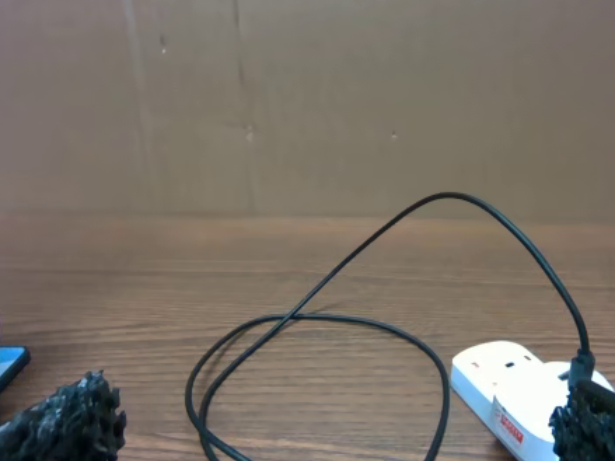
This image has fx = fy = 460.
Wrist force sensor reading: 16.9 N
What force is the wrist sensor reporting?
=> The wrist sensor is reporting a force of 16.9 N.
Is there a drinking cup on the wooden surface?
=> No, there is no drinking cup on the wooden surface.
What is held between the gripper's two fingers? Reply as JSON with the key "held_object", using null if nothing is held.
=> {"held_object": null}
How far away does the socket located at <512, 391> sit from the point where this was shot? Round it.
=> roughly 0.26 m
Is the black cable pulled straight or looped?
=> Looped and crossing itself
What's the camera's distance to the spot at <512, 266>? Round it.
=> roughly 0.49 m
